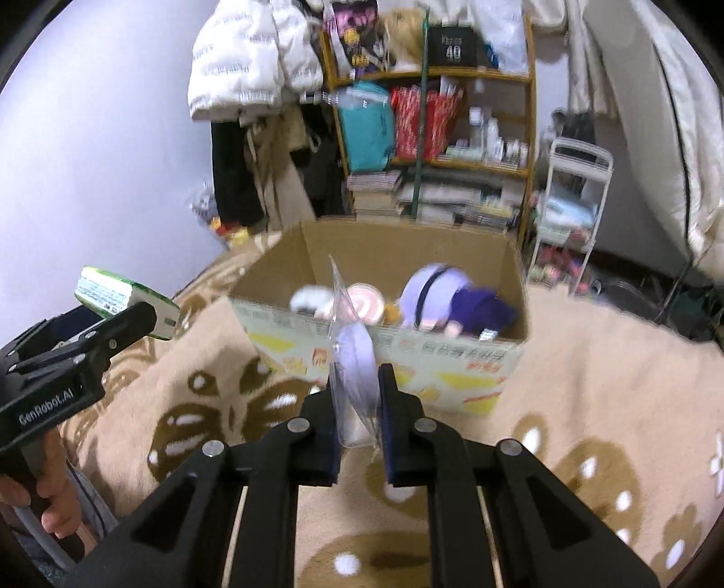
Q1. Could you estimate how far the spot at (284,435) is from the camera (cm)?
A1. Around 7.0 cm.

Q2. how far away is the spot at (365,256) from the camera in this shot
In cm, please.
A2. Around 32.5 cm.

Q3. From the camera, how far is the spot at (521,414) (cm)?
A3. Around 22.3 cm.

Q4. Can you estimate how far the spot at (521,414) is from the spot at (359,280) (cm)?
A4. Around 24.4 cm.

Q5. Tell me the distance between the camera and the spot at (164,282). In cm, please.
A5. Around 104.3 cm.

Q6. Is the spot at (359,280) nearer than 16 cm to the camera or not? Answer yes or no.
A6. No.

